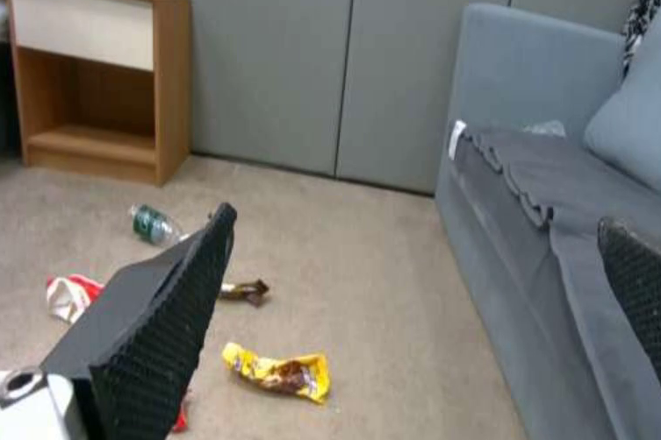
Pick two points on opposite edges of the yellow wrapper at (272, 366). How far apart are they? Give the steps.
Actual size ~ 19.2 cm
Opposite edges: (222, 353), (330, 381)
Size in pixels = sqrt((330 - 222)**2 + (381 - 353)**2) = 112 px
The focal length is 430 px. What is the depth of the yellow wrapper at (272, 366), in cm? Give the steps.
Depth = focal length * actual size / size in pixels = 430 * 19.2 / 112 = 73.7 cm
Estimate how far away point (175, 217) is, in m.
1.183
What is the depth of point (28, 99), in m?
1.253
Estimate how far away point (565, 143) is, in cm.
132.6
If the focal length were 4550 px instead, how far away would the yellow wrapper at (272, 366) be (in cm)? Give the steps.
Depth = focal length * actual size / size in pixels = 4550 * 19.2 / 112 = 780.0 cm
